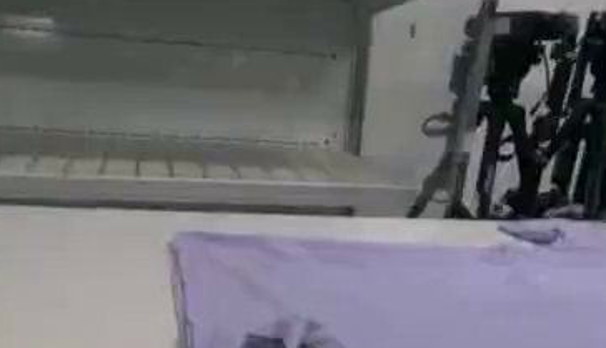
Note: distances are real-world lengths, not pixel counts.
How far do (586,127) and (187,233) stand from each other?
3.404 feet

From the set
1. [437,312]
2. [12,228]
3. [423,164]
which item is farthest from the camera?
[423,164]

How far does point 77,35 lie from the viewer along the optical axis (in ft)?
3.700

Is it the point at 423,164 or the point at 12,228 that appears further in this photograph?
the point at 423,164

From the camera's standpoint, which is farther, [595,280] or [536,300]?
[595,280]

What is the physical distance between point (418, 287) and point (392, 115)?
945 mm

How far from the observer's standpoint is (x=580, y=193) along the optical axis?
1276 mm

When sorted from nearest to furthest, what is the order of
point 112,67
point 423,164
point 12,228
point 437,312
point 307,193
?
1. point 437,312
2. point 12,228
3. point 307,193
4. point 112,67
5. point 423,164

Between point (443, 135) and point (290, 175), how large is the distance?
1.625 feet

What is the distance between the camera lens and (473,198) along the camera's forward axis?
120.8 cm

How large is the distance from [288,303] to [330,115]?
3.244 ft

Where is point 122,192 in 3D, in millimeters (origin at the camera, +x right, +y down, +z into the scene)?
(-291, 29, 863)

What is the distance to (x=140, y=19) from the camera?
115.6 centimetres

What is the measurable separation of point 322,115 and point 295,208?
0.386 meters

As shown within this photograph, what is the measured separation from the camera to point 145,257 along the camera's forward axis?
15.41 inches

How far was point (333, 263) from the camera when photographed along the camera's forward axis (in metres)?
0.414

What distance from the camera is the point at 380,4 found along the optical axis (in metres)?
1.156

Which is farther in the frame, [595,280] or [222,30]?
[222,30]

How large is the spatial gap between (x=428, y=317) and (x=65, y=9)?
1.040 metres

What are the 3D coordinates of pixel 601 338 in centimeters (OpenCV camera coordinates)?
(18.5, 10.3, 34.7)

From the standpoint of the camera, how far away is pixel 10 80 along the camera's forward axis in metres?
1.108

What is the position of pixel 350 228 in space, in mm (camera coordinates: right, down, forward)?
(43, 52, 518)

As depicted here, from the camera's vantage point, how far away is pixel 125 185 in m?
0.865
